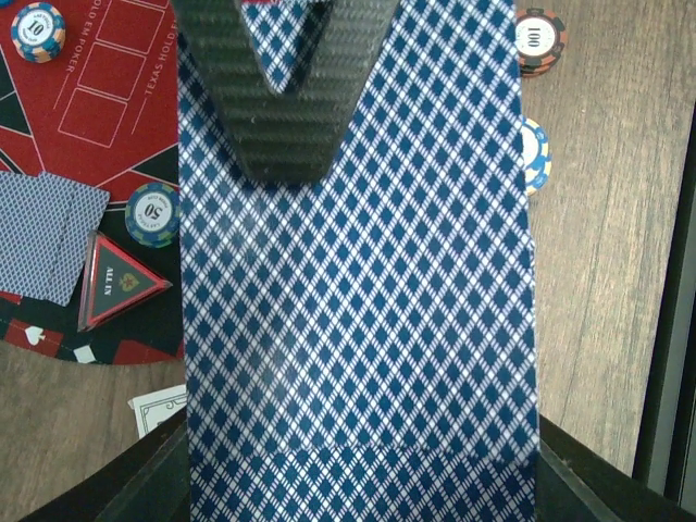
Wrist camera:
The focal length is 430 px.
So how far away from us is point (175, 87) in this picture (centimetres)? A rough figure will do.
30 centimetres or so.
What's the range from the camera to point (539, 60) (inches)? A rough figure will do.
About 11 inches from the camera.
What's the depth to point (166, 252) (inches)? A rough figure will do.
The depth is 11 inches.
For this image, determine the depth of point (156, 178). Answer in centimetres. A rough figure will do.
That's 30 centimetres.
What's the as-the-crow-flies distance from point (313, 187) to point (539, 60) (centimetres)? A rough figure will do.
roughly 26 centimetres
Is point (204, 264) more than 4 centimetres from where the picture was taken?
yes
